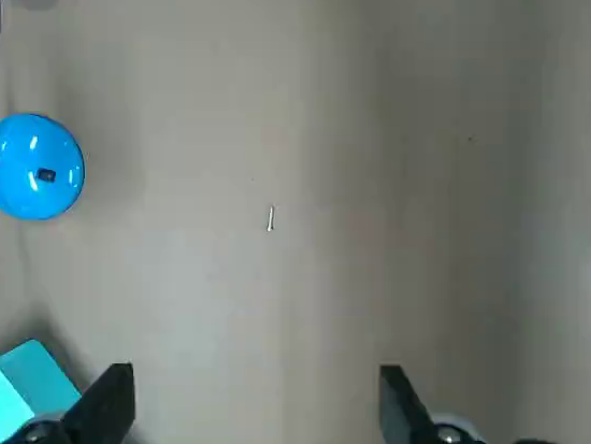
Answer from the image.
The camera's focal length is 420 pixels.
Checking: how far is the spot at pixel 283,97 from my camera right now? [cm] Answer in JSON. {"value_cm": 56.3}
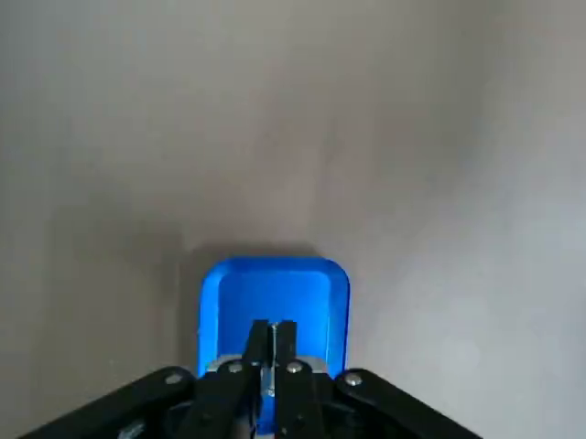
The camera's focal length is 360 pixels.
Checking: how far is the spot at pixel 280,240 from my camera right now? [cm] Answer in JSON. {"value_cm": 20.6}
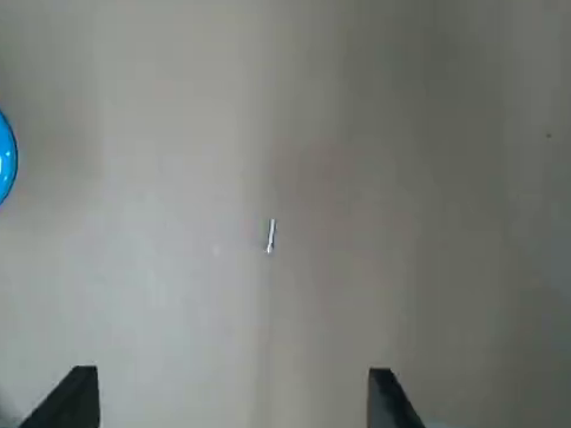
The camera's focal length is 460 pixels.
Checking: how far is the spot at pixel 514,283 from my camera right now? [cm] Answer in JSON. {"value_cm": 49.0}
